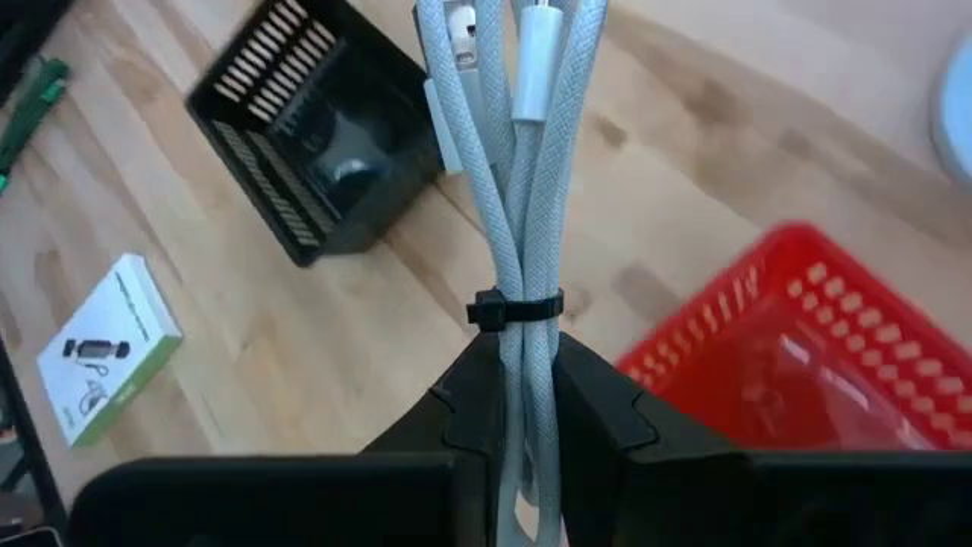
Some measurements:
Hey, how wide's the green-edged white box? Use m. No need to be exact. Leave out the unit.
0.12
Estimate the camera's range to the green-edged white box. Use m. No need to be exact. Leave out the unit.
0.34
